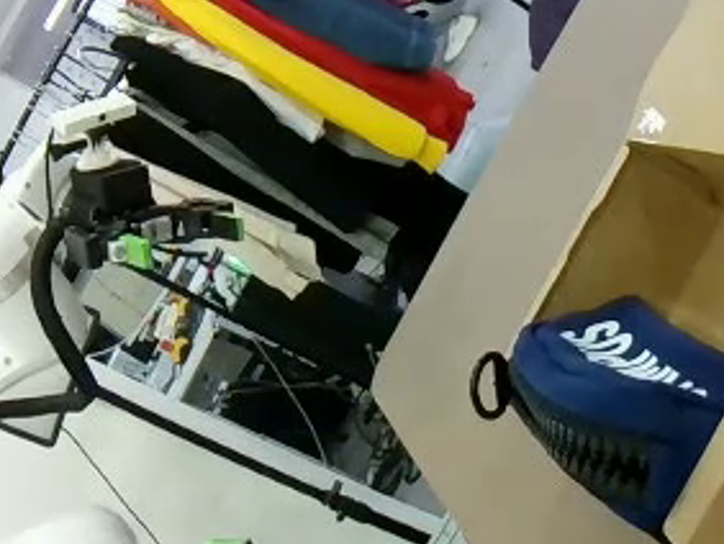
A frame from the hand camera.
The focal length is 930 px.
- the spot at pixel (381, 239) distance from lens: 2.088 metres
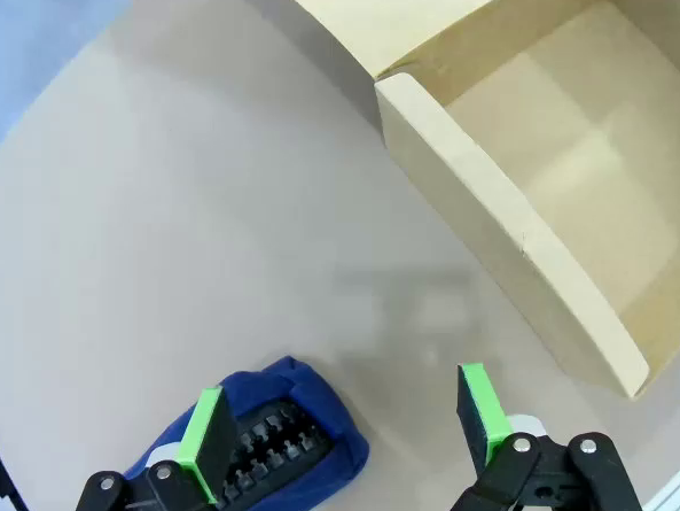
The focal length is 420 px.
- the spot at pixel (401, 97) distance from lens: 0.173 metres
